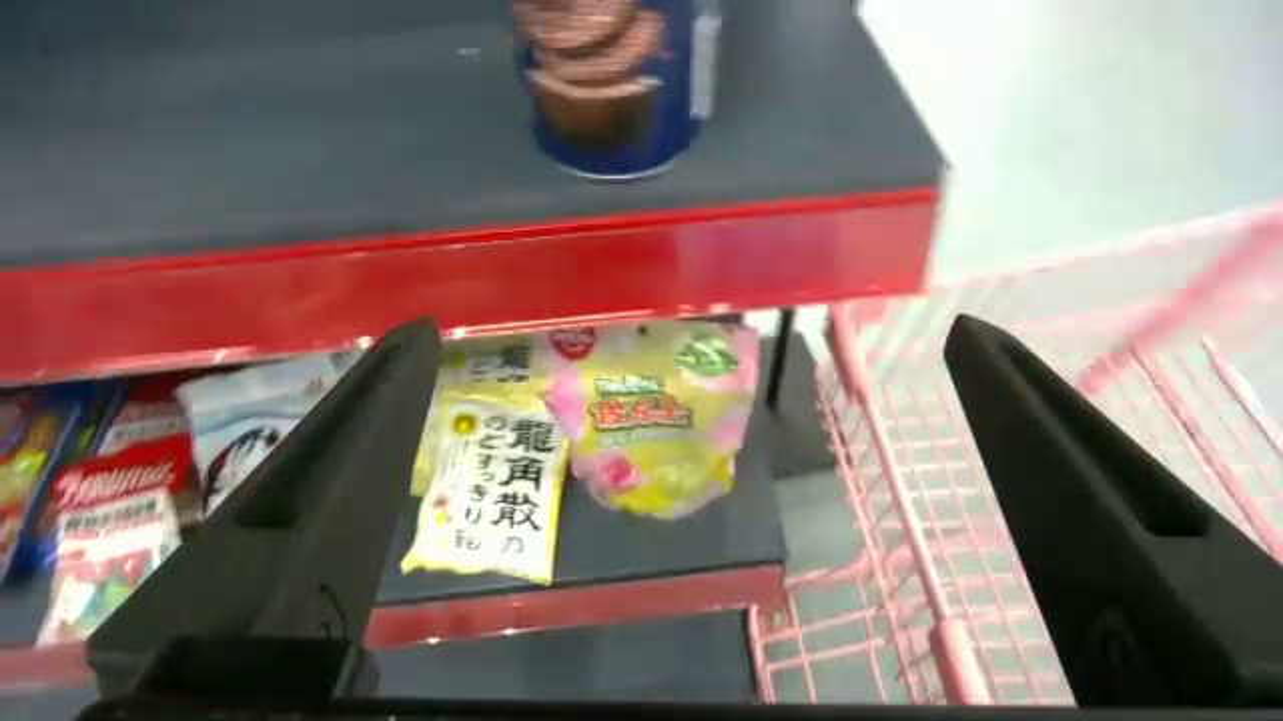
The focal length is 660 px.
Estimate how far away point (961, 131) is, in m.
1.681
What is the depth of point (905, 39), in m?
1.876
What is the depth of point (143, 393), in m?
0.667
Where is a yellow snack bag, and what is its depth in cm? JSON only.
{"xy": [648, 399], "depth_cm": 51.4}
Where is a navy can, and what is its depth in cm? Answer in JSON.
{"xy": [616, 59], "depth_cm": 20.1}
